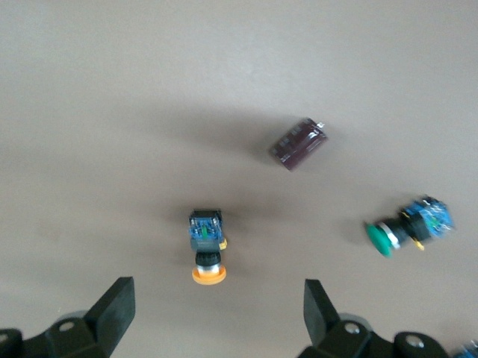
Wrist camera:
1. Right or left: which way to slide the gripper toward the green-capped button @ (406, 227)? Answer in a sentence.
Relative to my fingers, the green-capped button @ (406, 227) is on my right.
2. If I'm looking through this camera, how far away is the green-capped button @ (406, 227)? Answer in a sentence.
The range from the camera to the green-capped button @ (406, 227) is 30.9 centimetres.
